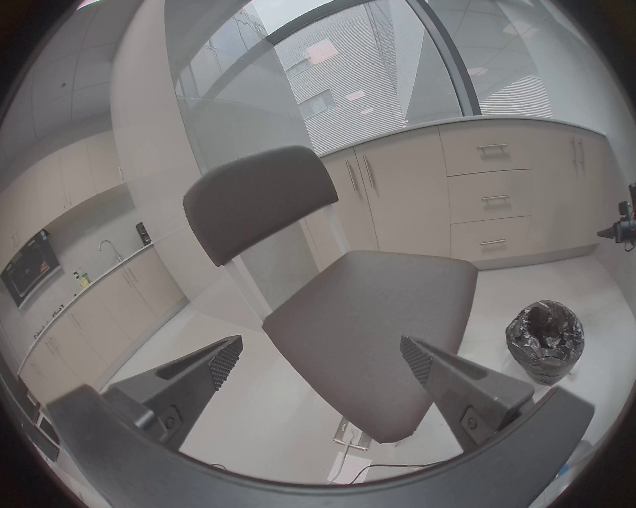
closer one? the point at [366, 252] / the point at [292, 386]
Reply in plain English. The point at [366, 252], I think.
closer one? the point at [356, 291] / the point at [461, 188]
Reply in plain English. The point at [356, 291], I think.
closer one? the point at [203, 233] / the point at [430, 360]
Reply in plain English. The point at [430, 360], I think.
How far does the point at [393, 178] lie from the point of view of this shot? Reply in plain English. Its depth is about 0.694 m.
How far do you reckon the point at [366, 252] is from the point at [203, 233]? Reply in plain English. Roughly 0.427 m.
